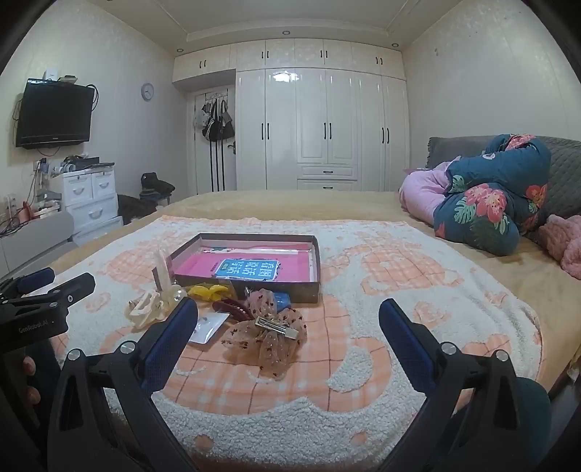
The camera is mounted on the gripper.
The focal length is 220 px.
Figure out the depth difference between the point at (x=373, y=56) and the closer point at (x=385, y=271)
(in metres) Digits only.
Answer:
1.77
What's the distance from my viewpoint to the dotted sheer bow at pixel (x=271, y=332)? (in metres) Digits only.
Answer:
0.22
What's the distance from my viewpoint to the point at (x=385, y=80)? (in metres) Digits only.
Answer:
2.32
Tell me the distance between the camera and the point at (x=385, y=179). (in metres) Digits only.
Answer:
2.77
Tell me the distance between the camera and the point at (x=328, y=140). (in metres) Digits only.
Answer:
2.67
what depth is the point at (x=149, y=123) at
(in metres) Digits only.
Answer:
2.11
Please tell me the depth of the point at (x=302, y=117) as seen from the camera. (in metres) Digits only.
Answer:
2.58
